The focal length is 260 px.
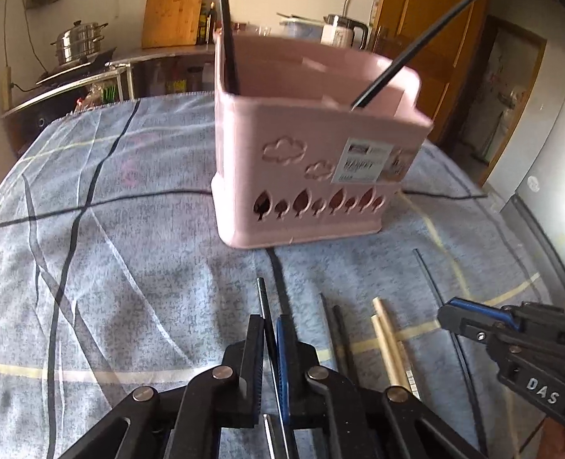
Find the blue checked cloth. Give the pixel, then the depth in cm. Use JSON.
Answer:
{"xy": [107, 256], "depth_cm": 15.7}

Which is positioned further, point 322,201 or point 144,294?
point 322,201

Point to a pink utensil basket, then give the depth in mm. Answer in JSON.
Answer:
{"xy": [308, 164], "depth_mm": 153}

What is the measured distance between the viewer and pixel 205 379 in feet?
0.226

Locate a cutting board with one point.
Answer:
(173, 12)

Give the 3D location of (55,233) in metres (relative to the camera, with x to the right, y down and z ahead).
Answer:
(-0.200, -0.003, 0.161)

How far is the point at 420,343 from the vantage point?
0.151 meters

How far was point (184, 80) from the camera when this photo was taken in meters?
1.157

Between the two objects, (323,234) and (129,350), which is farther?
(323,234)

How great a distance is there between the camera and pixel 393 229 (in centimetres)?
22.7

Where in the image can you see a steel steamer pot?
[79,43]

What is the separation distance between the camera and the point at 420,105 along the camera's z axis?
52.86 inches

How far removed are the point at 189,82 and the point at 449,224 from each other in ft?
4.641

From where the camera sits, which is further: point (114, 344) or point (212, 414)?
point (114, 344)

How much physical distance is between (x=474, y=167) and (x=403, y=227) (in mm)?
3381

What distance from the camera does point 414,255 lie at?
20.8cm

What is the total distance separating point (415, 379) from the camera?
0.132 m

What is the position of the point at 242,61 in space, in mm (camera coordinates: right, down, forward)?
(-23, -105, 133)

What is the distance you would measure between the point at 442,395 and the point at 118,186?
1.065ft

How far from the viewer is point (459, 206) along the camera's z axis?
0.288 m

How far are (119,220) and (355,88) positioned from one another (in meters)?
0.212
